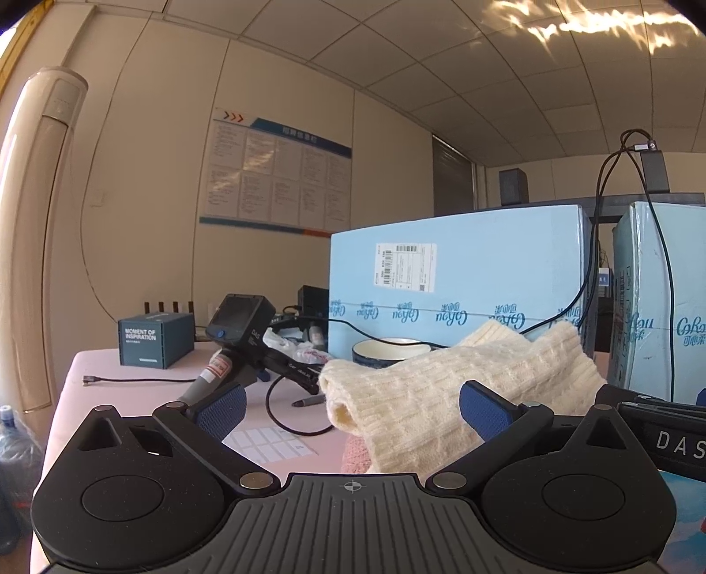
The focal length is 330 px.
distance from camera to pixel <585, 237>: 32.4 cm
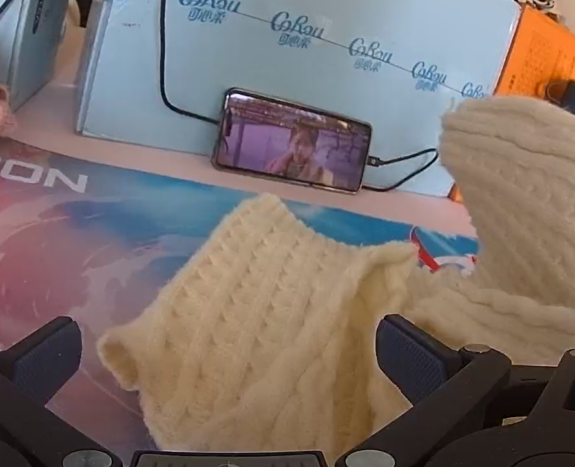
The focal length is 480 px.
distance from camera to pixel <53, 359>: 11.0 cm
